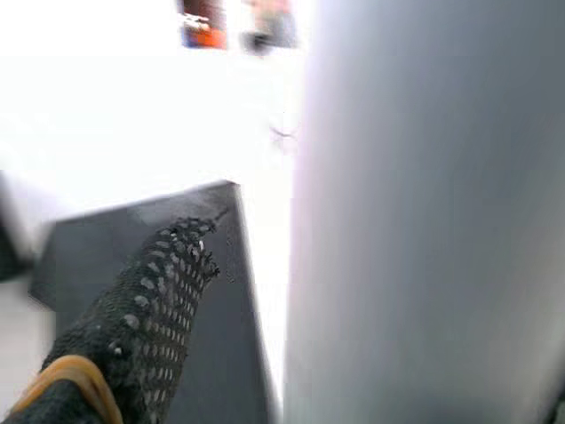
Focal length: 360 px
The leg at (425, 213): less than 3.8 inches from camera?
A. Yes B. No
A
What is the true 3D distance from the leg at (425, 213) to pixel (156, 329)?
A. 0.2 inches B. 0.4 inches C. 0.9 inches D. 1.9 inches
D
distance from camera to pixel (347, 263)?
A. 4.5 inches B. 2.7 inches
B
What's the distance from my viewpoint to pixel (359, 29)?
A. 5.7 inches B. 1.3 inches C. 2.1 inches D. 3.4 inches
C
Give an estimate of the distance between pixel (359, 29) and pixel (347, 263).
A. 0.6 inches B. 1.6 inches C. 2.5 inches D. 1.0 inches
B
